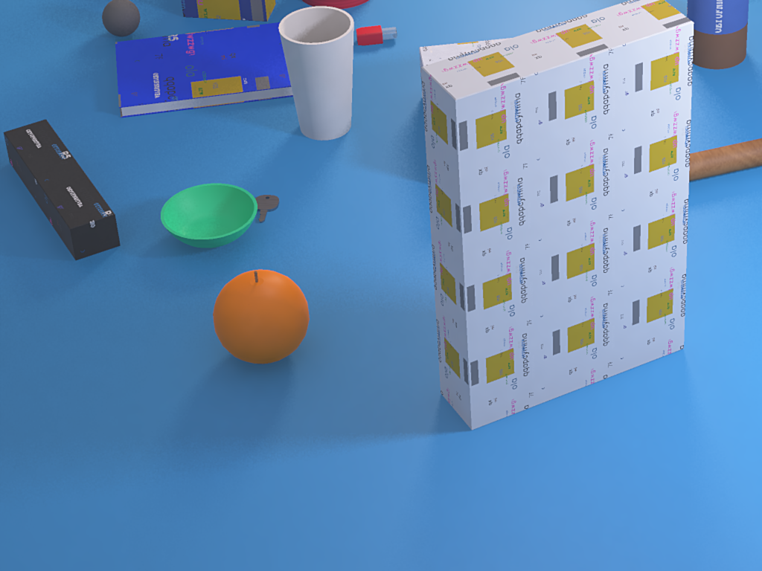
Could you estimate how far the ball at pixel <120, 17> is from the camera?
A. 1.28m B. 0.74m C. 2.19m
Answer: C. 2.19m
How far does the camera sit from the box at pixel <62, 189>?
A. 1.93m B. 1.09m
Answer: A. 1.93m
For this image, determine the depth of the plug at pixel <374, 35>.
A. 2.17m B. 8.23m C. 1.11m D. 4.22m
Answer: A. 2.17m
